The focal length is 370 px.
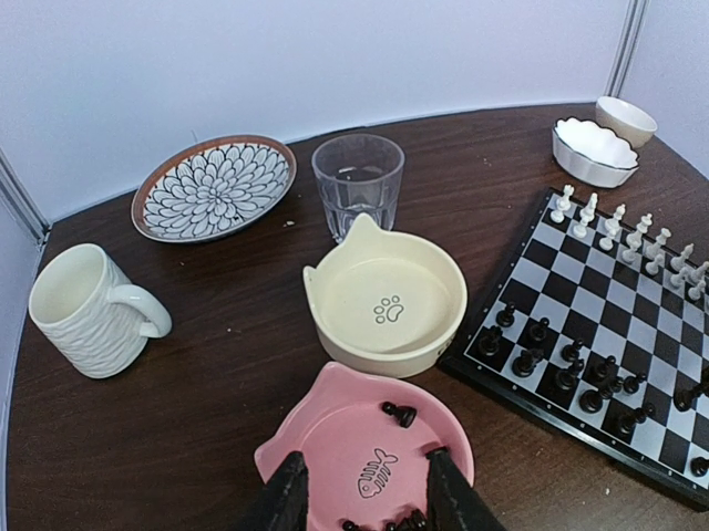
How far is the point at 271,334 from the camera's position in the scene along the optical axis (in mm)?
316

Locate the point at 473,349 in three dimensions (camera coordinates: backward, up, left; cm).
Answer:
(-28.3, -5.7, -8.6)

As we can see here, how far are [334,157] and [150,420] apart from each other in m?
0.30

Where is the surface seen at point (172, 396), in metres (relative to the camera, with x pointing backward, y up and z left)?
(-0.276, -0.102, 0.163)

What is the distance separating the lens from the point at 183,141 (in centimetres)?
47.9

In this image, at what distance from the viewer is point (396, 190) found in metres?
0.34

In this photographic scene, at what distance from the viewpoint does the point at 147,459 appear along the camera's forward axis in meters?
0.24

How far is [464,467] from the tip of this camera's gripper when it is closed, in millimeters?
146

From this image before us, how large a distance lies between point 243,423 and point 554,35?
2.542ft

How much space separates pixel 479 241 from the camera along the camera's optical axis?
14.94 inches

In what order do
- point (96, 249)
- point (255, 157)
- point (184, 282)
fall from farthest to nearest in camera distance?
point (255, 157)
point (184, 282)
point (96, 249)

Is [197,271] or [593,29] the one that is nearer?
[197,271]

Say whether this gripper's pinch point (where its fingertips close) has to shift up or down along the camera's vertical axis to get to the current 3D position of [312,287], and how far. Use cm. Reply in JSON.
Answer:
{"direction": "up", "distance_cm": 4.5}

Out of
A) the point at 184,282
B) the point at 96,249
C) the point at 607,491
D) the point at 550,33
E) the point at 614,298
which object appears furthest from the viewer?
the point at 550,33

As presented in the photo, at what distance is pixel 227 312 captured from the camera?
33.1 centimetres

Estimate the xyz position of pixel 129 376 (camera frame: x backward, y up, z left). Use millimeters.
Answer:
(-286, -92, 215)

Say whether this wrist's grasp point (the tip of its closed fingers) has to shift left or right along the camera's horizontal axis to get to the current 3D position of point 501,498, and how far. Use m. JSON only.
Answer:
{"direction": "right", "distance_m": 0.096}

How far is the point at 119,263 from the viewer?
376 millimetres

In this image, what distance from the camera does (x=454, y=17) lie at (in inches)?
18.63

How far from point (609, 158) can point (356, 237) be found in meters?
0.45

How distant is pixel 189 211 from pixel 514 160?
43.5cm

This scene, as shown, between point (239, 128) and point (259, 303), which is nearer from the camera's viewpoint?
point (259, 303)

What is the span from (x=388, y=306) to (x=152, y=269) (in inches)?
10.37

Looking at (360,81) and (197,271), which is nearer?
(197,271)

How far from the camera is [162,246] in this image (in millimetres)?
391

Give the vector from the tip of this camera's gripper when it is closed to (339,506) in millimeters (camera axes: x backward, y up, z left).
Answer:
(-123, -100, 18)

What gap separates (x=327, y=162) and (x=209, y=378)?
227 millimetres
